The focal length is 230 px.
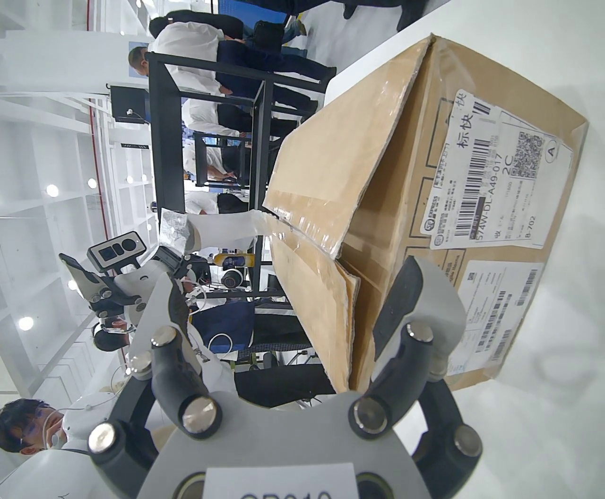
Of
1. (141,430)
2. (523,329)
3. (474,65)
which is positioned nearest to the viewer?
(141,430)

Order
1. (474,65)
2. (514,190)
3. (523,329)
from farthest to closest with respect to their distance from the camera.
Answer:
(523,329), (514,190), (474,65)

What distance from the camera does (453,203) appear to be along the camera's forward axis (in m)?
0.13

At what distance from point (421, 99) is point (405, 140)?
0.065 ft

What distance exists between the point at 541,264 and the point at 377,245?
5.73 inches

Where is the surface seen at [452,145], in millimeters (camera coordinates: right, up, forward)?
(82, 54, 115)

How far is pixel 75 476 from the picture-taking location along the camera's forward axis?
0.31 meters

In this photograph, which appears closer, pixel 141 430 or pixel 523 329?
pixel 141 430

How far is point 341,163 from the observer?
0.14 m

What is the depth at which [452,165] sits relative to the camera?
0.389 feet

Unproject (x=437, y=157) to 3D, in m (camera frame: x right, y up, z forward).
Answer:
(0.074, 0.047, 0.115)

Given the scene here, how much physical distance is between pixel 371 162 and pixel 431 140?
3.2 centimetres

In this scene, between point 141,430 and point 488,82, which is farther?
point 488,82

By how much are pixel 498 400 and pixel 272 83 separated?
88.8 cm

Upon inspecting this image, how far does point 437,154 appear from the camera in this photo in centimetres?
11.5

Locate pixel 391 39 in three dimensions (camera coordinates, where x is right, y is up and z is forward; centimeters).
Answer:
(15.5, 33.9, 34.2)

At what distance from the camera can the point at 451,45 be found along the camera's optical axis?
0.10 m

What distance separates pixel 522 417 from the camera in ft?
0.58

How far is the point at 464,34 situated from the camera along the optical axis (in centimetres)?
22.8

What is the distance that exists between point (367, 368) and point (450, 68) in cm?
17.8

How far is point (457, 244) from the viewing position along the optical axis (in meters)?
0.14

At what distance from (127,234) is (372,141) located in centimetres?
34.3

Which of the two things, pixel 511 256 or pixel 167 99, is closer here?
pixel 511 256
